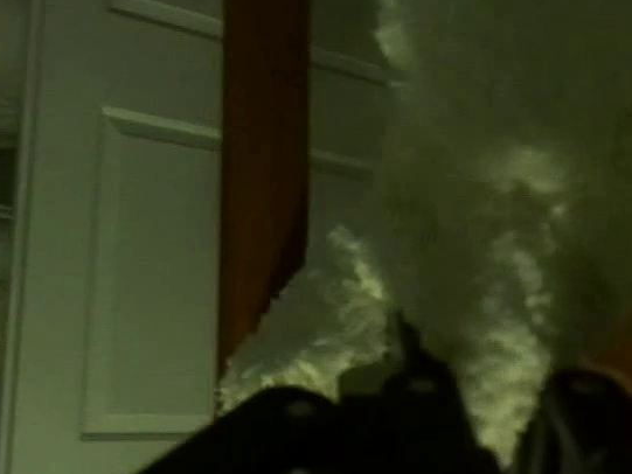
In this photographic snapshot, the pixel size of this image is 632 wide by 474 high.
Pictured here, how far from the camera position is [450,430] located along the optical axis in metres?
0.11

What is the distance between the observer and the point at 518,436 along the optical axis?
0.455 feet

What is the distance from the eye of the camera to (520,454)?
0.14 metres

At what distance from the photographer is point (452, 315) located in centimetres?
15.2

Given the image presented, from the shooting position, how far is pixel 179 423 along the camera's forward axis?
1.48 meters

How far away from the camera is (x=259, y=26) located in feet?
2.67

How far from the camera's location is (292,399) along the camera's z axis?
0.12m

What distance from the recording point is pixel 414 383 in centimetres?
12.7
